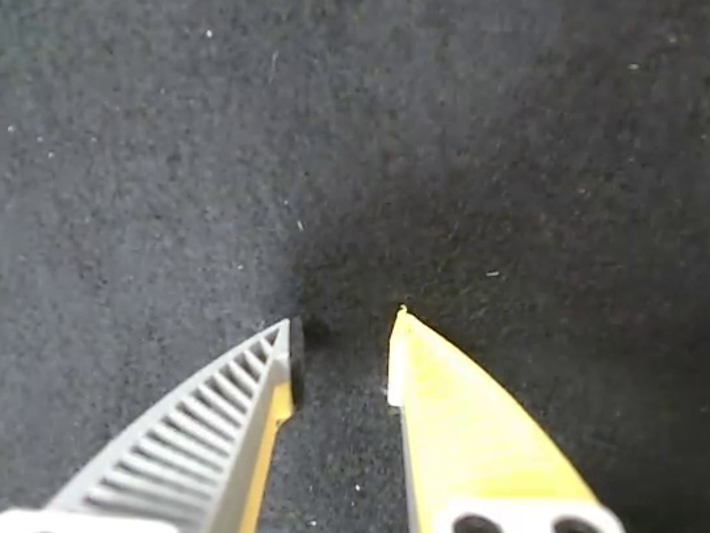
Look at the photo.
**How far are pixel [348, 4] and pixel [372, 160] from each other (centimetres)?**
It's about 2.8 cm.

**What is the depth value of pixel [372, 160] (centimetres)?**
Looks like 11.3 cm.

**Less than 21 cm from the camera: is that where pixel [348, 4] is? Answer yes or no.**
Yes.

